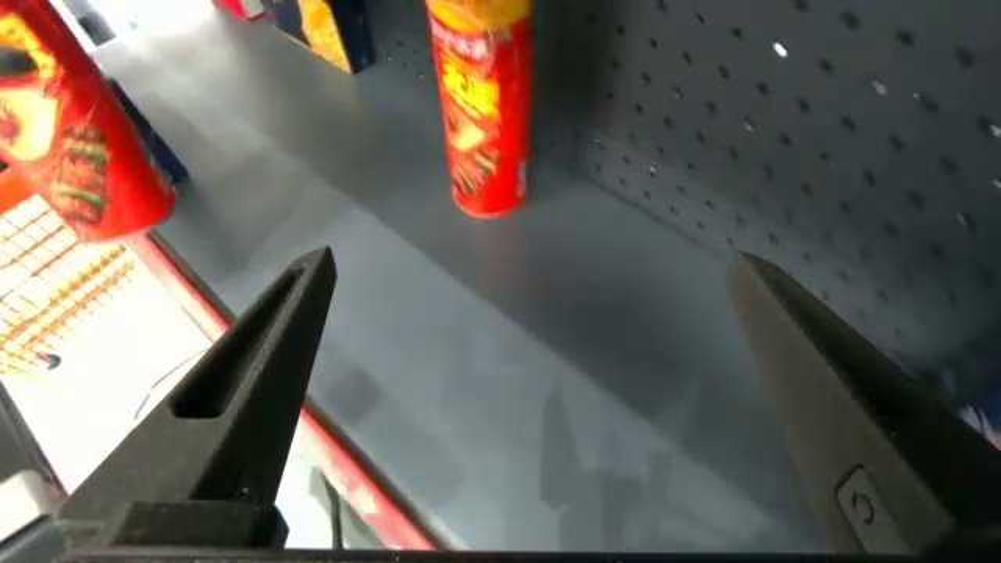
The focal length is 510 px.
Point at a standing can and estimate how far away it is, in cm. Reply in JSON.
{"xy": [476, 102], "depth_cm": 34.1}
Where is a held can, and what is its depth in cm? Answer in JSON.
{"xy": [86, 133], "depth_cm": 30.1}
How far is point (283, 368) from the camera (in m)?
0.091
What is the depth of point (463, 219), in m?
0.453
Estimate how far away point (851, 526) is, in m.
0.078
